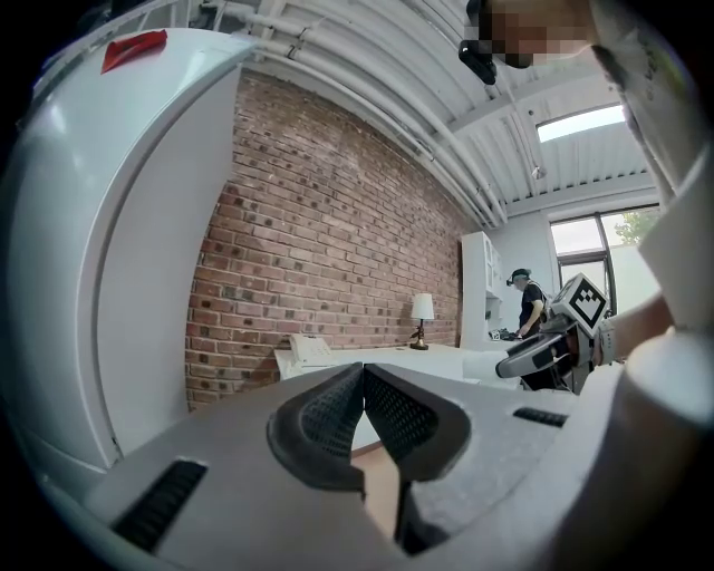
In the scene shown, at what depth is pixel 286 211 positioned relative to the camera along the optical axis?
75.5 centimetres

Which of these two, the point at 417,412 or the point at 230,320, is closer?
the point at 417,412

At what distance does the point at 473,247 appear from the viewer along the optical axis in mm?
1594

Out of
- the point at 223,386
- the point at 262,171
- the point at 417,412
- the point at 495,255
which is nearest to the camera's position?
the point at 417,412

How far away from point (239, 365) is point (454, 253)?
6.708 feet

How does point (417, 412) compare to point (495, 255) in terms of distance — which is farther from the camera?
point (495, 255)

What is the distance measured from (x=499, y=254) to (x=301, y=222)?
8.602 ft

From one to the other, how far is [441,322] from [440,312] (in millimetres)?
97

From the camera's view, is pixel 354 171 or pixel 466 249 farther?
pixel 466 249

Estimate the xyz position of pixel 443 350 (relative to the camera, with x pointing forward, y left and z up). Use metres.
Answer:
(1.038, -0.571, -0.456)

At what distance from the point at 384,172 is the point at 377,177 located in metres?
0.117

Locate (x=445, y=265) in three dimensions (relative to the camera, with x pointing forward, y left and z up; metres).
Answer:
(1.570, -0.856, 0.179)

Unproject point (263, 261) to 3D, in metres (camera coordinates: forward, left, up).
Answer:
(0.692, 0.427, 0.100)

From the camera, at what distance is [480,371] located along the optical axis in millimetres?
197

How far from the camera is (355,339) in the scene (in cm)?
93.3

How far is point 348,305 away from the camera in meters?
0.925

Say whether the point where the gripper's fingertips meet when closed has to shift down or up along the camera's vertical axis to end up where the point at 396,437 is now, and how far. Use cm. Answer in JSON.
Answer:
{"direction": "down", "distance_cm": 2.1}

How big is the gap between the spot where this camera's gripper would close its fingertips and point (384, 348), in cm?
98.1

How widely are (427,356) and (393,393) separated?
96.7 centimetres

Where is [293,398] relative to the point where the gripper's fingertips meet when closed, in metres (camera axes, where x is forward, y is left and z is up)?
(-0.052, 0.034, 0.007)

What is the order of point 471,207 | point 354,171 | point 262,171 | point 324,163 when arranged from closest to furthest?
point 262,171, point 324,163, point 354,171, point 471,207

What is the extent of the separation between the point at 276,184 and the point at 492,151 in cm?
232.4

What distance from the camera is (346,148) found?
3.221 ft

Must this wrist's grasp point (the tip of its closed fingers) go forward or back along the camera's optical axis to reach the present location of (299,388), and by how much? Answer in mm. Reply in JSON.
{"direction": "back", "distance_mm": 43}

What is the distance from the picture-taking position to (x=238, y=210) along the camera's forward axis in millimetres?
629

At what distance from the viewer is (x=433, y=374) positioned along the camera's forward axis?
1.988 ft

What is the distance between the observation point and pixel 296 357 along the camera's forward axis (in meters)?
0.553
